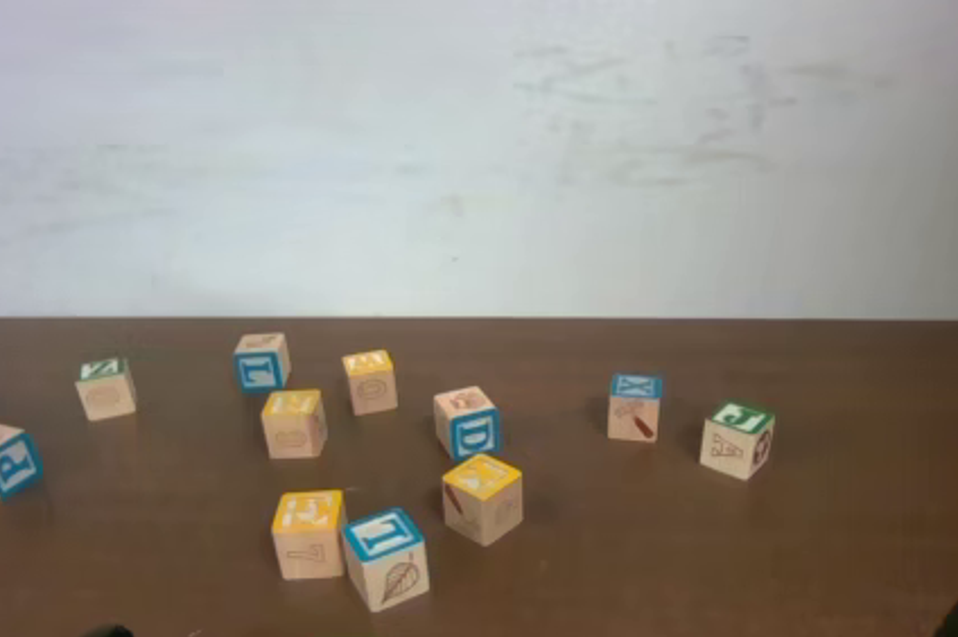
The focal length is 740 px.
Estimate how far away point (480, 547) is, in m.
0.38
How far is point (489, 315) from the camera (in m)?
0.64
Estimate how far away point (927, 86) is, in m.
0.53
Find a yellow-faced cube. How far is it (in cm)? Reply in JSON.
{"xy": [480, 484], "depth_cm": 36.9}
